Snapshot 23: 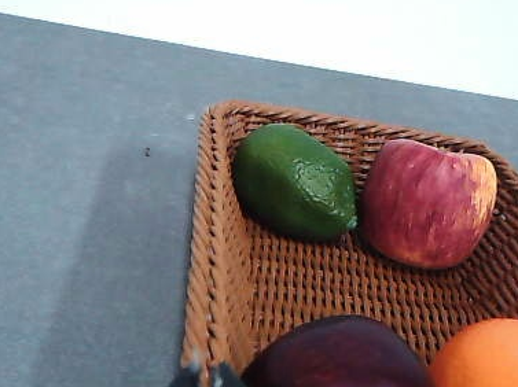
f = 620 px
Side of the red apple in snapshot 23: right.
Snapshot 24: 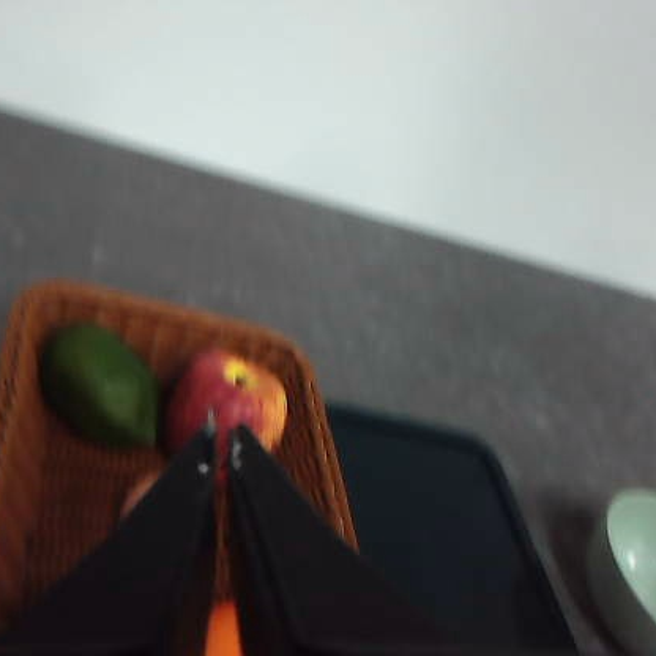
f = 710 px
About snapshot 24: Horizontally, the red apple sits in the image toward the left.
